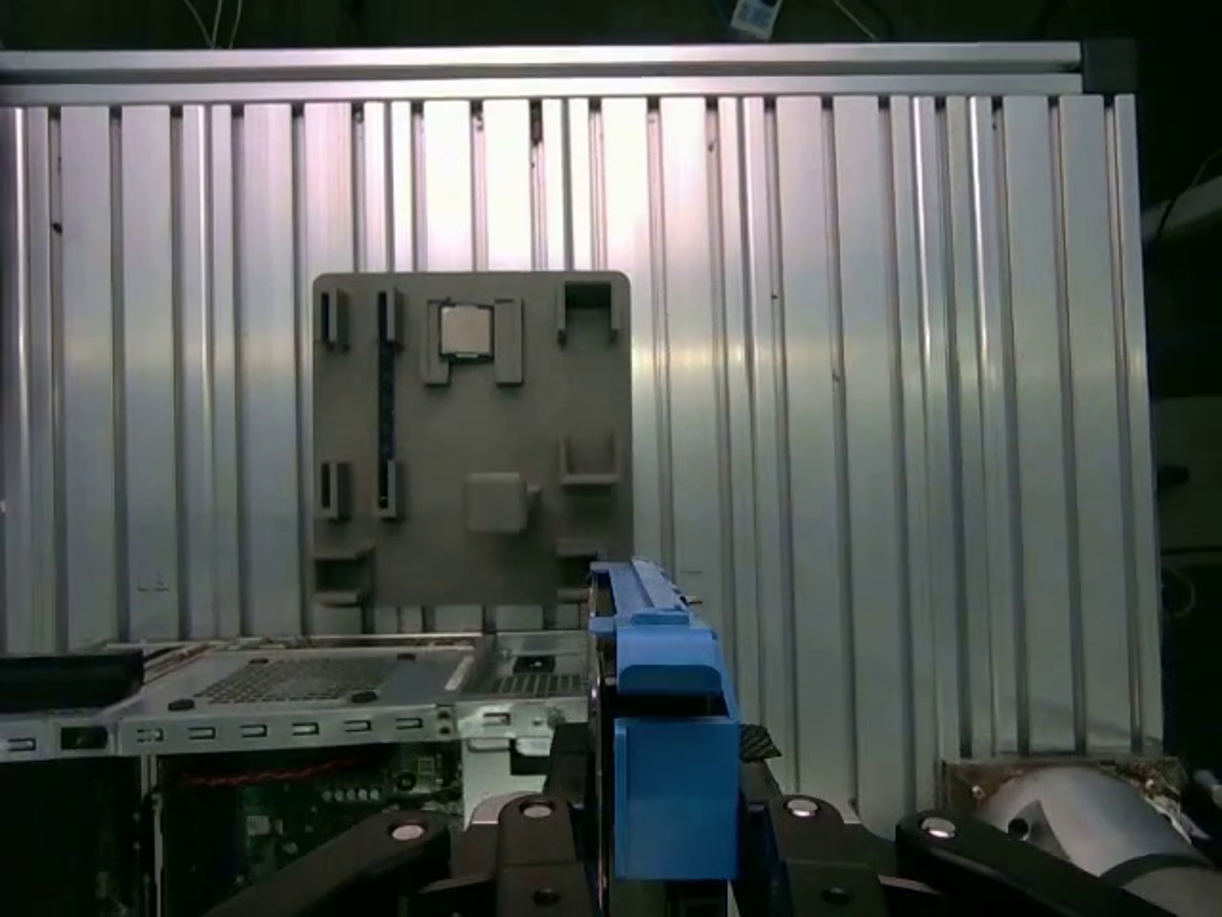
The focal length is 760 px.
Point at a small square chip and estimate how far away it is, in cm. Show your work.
Location: (464, 329)
Endpoints: (465, 304), (465, 360)
Size in pixels = 360 - 304 = 56 px
Real size ≈ 3.6 cm
Distance from the camera = focal length · real size / size in pixels = 760 · 3.6 / 56 = 48.9 cm
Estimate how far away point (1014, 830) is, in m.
0.476
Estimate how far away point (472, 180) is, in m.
0.509
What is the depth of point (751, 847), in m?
0.118
